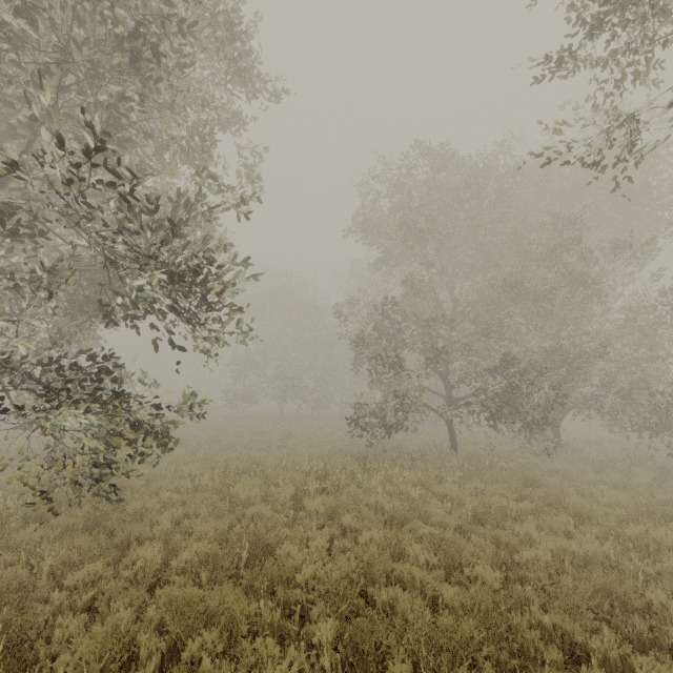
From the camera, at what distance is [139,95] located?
507cm

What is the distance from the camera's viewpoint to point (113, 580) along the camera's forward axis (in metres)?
4.89

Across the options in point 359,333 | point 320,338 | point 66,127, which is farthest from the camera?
point 320,338

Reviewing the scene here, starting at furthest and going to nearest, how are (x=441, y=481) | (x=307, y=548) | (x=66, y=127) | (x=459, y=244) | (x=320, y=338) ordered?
(x=320, y=338) > (x=459, y=244) > (x=441, y=481) > (x=66, y=127) > (x=307, y=548)

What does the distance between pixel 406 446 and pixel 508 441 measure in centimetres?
783

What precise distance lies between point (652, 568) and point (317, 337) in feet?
101

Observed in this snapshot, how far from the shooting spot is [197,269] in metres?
4.38

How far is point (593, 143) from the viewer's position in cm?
432

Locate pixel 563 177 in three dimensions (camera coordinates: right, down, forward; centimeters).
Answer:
(1111, -781, 1650)

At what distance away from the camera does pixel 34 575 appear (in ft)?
16.7

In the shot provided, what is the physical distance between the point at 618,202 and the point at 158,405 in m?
19.8

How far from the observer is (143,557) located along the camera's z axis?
5254 mm

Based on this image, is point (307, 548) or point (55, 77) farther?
point (307, 548)

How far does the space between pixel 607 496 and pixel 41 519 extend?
1352 cm

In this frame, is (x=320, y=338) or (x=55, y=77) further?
(x=320, y=338)

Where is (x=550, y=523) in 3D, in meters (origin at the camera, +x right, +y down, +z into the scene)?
(4.53, 3.95, 7.13)

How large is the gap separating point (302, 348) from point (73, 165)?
111 ft

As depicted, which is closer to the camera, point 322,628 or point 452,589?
point 322,628

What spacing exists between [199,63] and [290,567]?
8262 mm

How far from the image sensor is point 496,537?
20.1ft

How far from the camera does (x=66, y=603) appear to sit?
4414 mm

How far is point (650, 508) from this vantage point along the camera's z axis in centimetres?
756

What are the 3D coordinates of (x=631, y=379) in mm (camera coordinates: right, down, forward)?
(15764, 2276, 17984)
